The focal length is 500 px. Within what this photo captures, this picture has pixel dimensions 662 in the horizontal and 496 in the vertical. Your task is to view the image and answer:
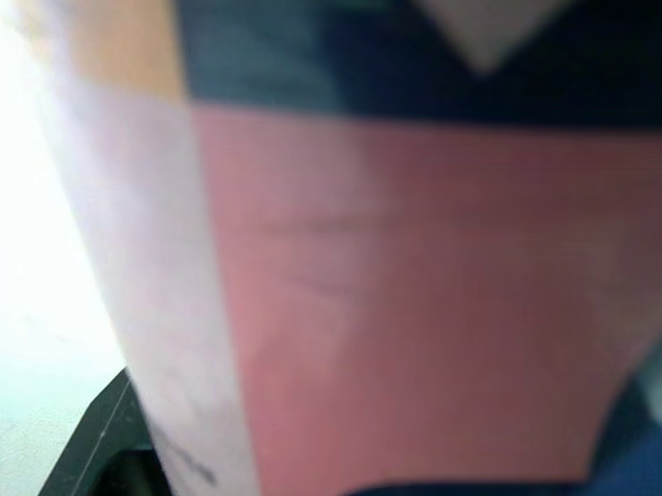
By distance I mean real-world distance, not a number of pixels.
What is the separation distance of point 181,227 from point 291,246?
2.3cm

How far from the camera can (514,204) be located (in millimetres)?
91

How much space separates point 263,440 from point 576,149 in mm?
69

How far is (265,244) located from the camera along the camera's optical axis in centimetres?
9.3

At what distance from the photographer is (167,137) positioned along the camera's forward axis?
10.1 centimetres

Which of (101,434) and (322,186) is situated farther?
(322,186)

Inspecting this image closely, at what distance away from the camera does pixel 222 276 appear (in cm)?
9.4

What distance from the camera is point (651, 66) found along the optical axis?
6.4cm

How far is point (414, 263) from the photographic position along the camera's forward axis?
0.295ft

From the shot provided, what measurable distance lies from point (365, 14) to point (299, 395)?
0.222ft

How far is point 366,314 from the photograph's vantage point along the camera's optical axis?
3.48 inches

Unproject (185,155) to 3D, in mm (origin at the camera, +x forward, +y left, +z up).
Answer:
(99, 29, 18)

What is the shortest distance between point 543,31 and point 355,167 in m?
0.038

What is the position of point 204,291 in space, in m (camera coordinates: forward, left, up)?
(0.094, 0.024, -0.008)

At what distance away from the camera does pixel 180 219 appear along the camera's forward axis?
98 millimetres

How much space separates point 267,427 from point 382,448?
1.9 cm

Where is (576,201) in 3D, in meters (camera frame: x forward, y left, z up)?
(0.092, -0.047, 0.009)

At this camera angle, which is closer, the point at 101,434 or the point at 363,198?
the point at 101,434

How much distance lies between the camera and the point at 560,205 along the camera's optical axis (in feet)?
0.301
